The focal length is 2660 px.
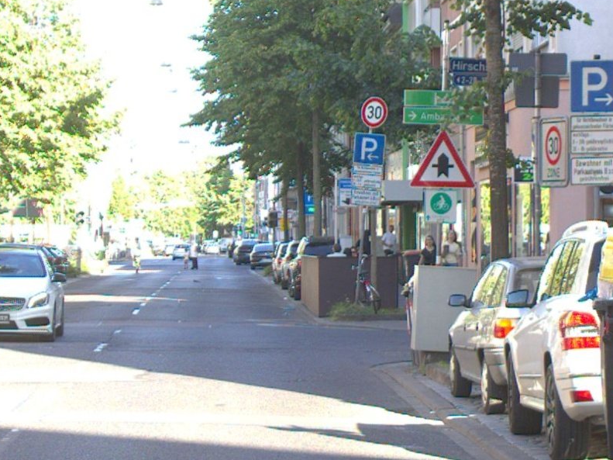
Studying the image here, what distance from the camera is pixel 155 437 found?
21.1m

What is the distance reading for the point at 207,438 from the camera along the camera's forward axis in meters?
21.1

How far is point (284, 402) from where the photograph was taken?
2628 cm

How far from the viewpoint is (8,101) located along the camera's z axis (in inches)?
2747

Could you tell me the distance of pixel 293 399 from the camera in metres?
26.9

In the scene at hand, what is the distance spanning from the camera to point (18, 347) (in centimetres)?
3720

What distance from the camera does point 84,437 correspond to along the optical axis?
20.9m

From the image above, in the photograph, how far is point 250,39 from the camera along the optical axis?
7821cm

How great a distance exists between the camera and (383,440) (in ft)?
71.0
